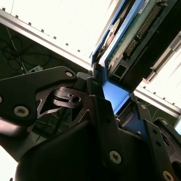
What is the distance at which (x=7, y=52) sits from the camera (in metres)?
1.42

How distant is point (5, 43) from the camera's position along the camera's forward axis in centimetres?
138.5

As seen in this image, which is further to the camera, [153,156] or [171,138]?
[171,138]

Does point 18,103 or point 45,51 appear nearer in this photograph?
point 18,103

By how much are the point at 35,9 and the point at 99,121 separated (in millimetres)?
461

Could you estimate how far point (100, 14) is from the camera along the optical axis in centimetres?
42.5

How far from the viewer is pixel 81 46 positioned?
0.47m

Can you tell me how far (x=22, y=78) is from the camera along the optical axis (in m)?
0.09

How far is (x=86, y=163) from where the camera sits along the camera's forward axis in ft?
0.22

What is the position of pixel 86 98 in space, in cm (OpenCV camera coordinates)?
(-0.3, 0.6, 10.4)

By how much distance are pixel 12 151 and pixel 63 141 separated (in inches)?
0.81

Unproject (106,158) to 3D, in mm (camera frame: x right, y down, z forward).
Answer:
(6, 28, 64)

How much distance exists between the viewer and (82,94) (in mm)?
112

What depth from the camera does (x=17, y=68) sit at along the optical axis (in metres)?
1.48

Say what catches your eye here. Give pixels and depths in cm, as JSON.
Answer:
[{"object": "disk", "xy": [133, 40], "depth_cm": 12.3}]

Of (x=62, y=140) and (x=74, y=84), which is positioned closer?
(x=62, y=140)

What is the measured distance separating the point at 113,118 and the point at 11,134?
0.05 m

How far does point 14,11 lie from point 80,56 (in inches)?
8.72
